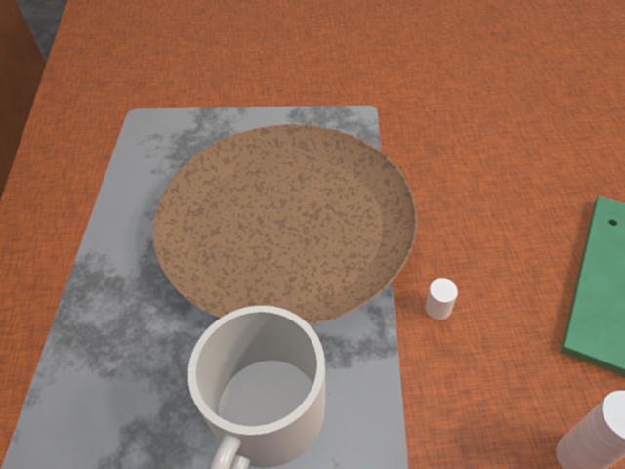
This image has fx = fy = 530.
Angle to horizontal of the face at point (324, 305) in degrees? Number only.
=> 27
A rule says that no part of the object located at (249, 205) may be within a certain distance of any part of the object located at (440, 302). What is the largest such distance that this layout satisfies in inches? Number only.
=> 1.0
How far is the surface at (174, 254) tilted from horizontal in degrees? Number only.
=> 31
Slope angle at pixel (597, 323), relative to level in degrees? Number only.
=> 0
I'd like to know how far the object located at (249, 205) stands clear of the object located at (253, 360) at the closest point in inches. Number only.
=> 0.4
